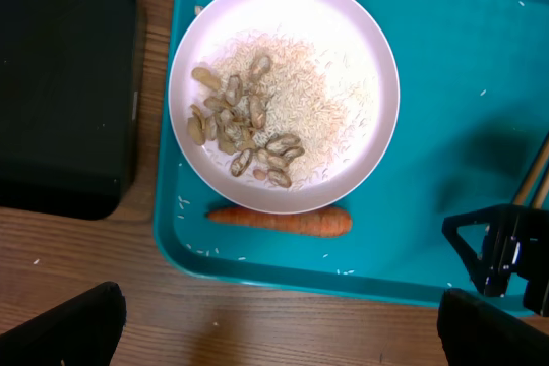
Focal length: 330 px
[INFO] the carrot at 325,223 depth along approach from the gripper tips: 17 centimeters
[INFO] alignment offset from the tool axis to the white bowl at 323,20: 3 centimeters right / 7 centimeters up
[INFO] TCP to the white bowl at 323,20 along tool axis: 23 centimeters
[INFO] gripper lateral delta to the carrot at 325,223: 4 centimeters right
